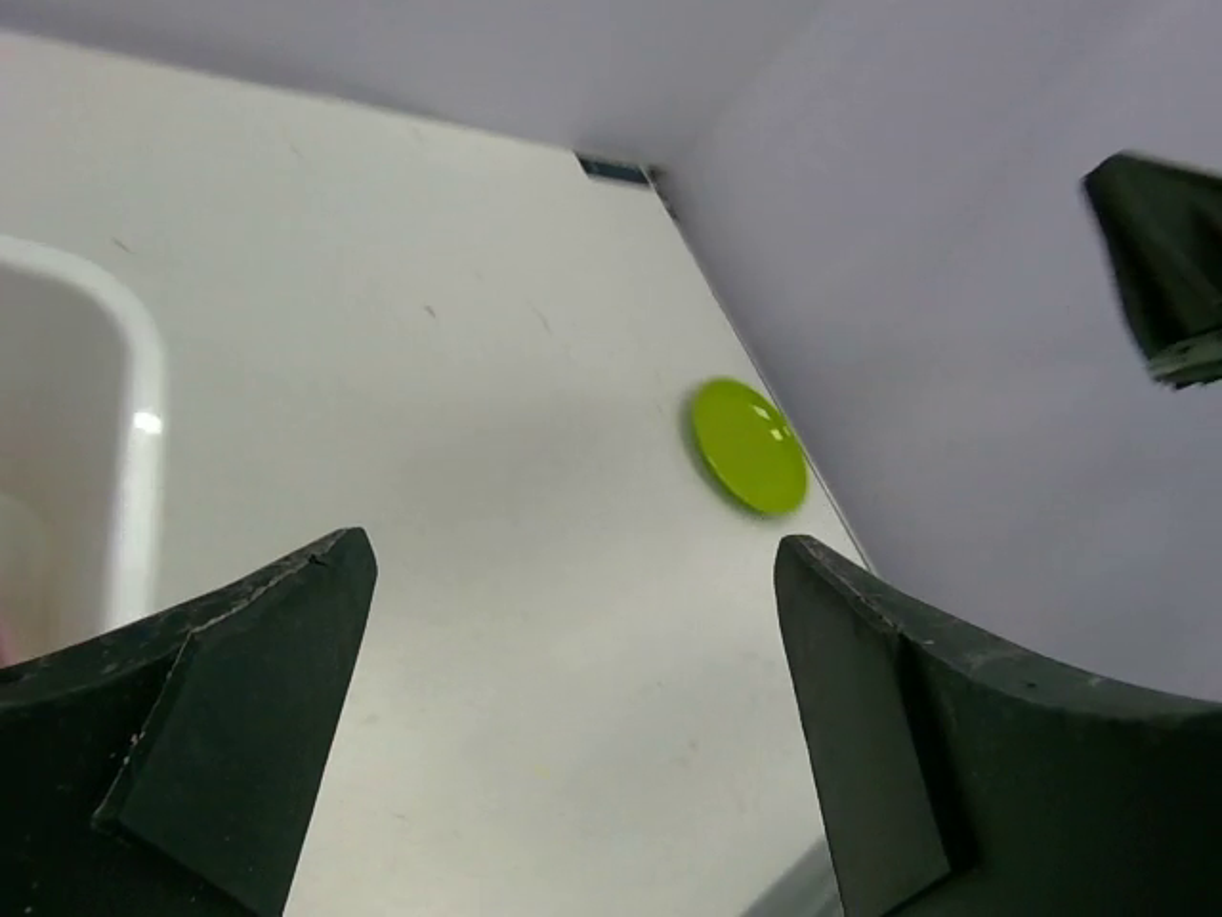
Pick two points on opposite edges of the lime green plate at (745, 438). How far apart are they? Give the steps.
Actual size ≈ 15.0 cm
Opposite edges: (707, 383), (791, 510)
Apparent size = √((791 − 707)² + (510 − 383)²) = 152 px
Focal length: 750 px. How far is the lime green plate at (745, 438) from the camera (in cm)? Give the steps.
Distance = focal length × actual size / apparent size = 750 × 15.0 / 152 = 74.0 cm
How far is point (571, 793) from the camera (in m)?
0.459
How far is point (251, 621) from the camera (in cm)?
10.0
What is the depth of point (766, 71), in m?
0.820
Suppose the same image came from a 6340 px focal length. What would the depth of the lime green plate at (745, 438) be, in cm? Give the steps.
Distance = focal length × actual size / apparent size = 6340 × 15.0 / 152 = 625.7 cm
